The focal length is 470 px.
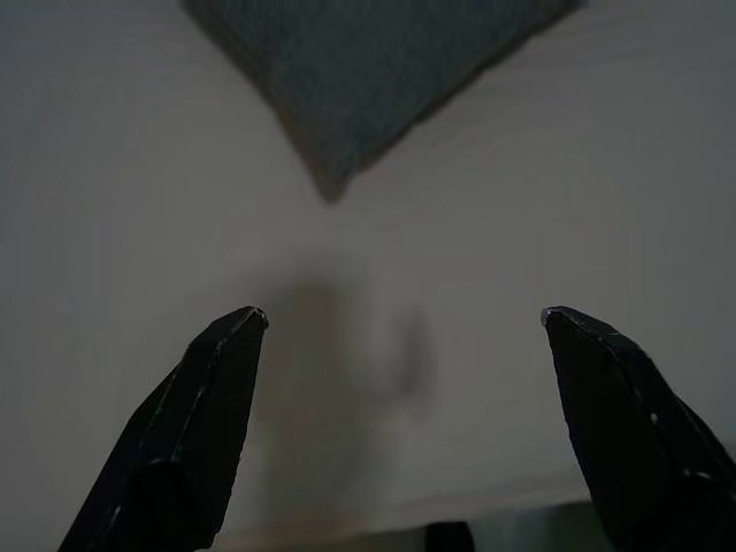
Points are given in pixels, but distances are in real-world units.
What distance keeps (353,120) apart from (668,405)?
213 mm

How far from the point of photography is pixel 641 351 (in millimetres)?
83

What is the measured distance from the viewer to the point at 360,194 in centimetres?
31.9

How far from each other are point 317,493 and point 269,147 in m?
0.236

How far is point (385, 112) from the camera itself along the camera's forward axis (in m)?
0.252

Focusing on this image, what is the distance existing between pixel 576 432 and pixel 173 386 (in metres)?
0.077

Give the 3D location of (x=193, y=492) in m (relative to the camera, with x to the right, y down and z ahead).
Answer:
(-0.027, 0.033, 0.070)

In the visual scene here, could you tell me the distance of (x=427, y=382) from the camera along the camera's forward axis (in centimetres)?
27.2

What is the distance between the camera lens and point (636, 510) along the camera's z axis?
0.073 metres

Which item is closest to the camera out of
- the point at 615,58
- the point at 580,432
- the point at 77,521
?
the point at 77,521

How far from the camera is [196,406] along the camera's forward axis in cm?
7.4

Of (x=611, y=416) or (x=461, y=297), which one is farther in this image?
(x=461, y=297)

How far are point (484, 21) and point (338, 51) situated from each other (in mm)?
81

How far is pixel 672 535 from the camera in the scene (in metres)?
0.068

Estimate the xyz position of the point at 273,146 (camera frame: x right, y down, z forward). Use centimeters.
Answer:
(-7.3, -9.4, 34.4)

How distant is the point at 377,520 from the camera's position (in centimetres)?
25.5

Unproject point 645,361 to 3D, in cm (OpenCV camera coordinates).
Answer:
(4.7, 1.5, 8.1)

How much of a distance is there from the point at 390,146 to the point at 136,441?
0.288 m

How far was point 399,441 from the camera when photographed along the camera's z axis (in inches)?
10.38

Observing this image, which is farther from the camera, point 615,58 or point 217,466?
point 615,58

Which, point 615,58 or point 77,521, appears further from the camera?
point 615,58

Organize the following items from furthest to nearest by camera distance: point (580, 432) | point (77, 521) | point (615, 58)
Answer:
point (615, 58) > point (580, 432) > point (77, 521)

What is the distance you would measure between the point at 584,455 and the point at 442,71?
0.223 m
